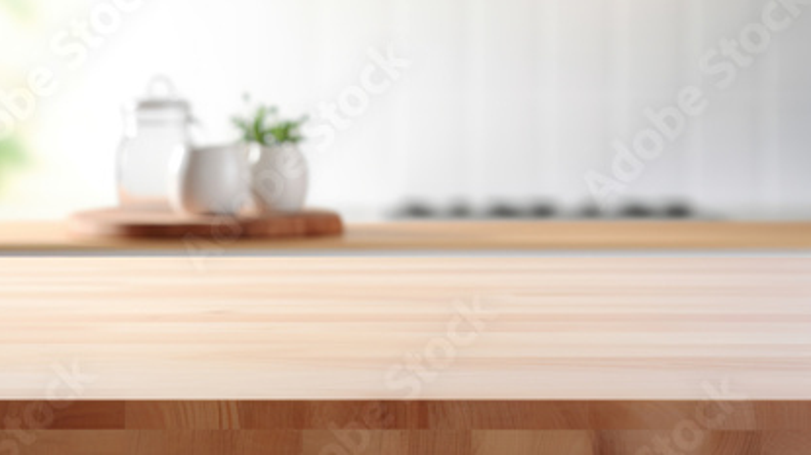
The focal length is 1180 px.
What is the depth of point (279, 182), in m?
1.891
